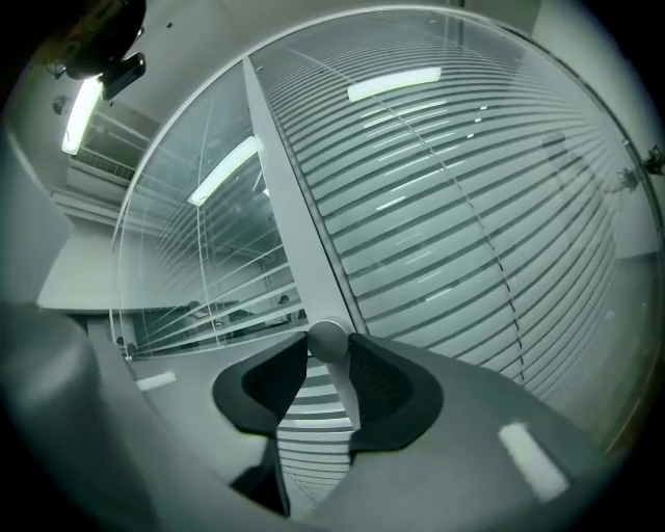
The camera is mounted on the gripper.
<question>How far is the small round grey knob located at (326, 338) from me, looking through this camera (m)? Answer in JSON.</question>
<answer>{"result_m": 0.103}</answer>
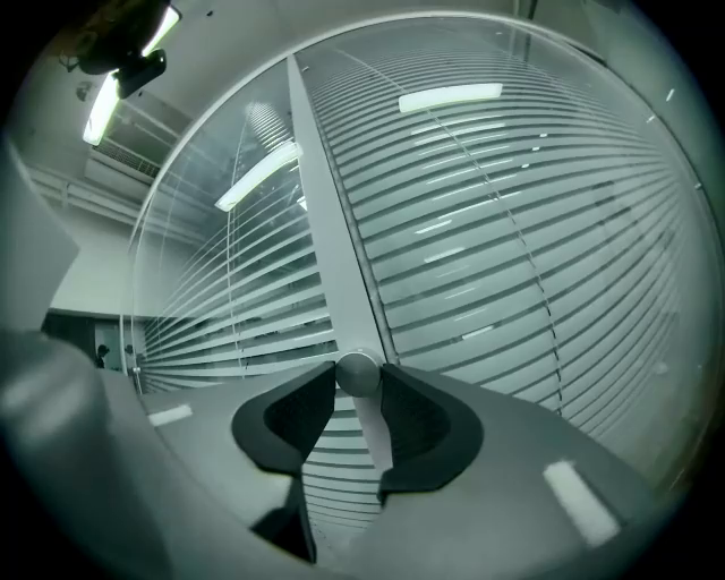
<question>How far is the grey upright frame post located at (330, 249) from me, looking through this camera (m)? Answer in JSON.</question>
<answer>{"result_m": 0.134}</answer>
